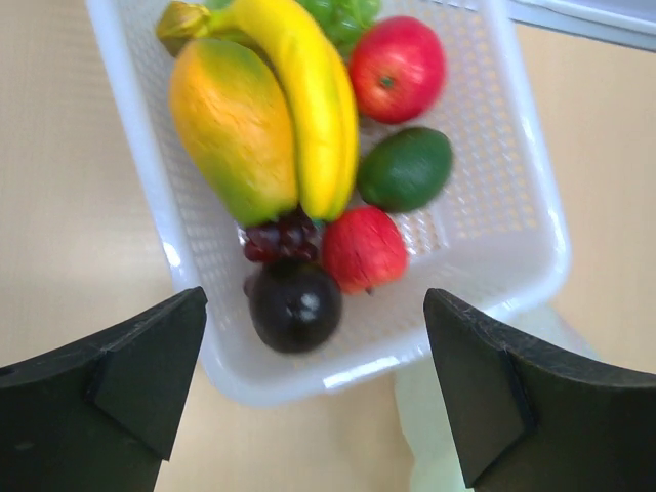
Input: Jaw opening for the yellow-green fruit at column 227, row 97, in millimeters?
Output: 65
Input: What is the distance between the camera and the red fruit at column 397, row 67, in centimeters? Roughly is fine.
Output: 29
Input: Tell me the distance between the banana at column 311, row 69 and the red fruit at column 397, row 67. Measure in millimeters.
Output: 75
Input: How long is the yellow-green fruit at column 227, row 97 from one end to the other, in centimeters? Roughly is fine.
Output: 11
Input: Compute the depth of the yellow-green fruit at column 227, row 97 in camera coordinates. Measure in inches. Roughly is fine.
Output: 9
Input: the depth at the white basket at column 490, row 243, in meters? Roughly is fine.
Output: 0.34
